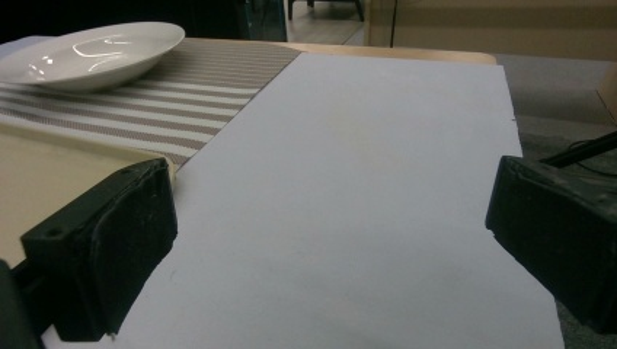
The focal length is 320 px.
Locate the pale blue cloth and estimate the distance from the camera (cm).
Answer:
(364, 181), 21.5 cm

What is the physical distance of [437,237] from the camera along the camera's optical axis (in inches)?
6.81

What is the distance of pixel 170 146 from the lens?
0.265 m

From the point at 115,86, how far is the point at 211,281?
31.1 centimetres

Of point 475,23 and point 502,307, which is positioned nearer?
point 502,307

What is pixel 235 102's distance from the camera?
1.047 ft

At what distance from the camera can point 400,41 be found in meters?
1.374

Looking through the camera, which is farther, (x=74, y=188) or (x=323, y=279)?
(x=74, y=188)

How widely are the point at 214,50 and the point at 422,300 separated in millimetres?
435

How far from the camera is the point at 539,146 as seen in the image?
1333mm

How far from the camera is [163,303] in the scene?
15.6 cm

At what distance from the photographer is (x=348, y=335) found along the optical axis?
13.7 centimetres

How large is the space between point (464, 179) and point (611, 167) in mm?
1313

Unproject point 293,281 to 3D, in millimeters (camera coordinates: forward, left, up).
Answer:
(160, 7, -54)

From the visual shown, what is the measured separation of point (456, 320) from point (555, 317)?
0.043 m

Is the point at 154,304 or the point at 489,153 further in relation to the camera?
the point at 489,153

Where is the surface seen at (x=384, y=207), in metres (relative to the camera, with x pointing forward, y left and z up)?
(0.194, -0.048, -0.019)

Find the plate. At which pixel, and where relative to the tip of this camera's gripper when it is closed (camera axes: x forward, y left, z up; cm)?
[88,47], offset (32.4, 31.4, 18.7)

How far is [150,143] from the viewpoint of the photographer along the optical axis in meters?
0.271
